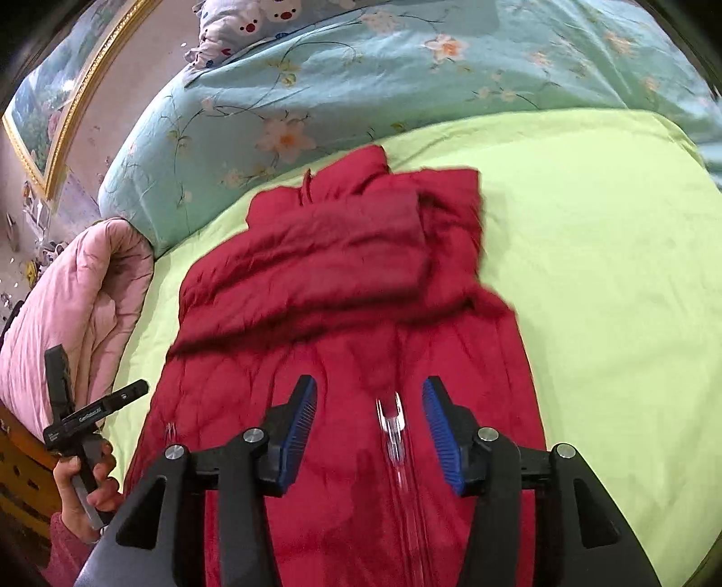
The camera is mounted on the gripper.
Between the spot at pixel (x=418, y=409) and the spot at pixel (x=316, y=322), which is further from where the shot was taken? the spot at pixel (x=316, y=322)
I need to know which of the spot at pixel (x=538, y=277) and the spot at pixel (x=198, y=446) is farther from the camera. the spot at pixel (x=198, y=446)
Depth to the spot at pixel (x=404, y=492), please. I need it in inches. 5.4 inches
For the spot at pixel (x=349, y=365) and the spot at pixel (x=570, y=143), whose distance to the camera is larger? the spot at pixel (x=570, y=143)
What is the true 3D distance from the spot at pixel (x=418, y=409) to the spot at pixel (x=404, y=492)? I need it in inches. 2.2 inches
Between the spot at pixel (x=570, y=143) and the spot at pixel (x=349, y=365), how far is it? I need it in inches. 16.9 inches
